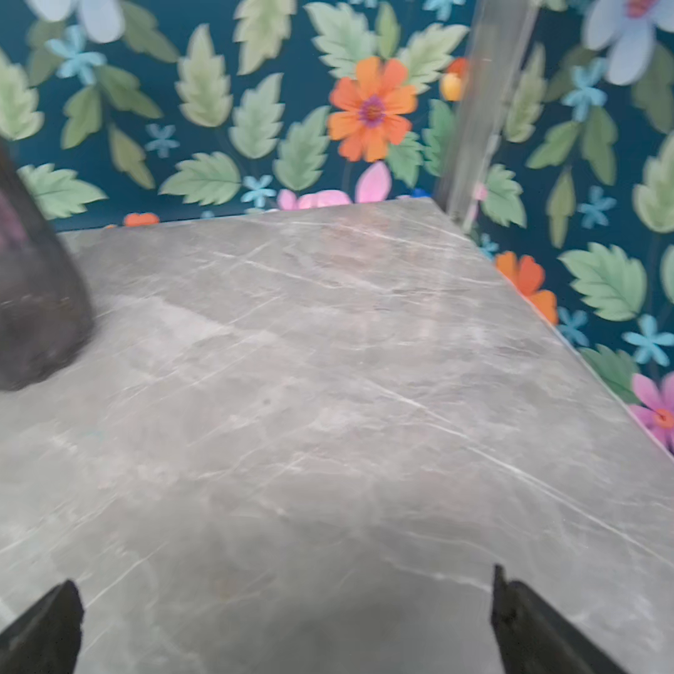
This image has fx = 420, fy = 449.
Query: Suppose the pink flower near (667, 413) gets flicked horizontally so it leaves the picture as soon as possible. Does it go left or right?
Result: right
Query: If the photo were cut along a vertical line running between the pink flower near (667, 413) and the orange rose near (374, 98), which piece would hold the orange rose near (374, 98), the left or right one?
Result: left
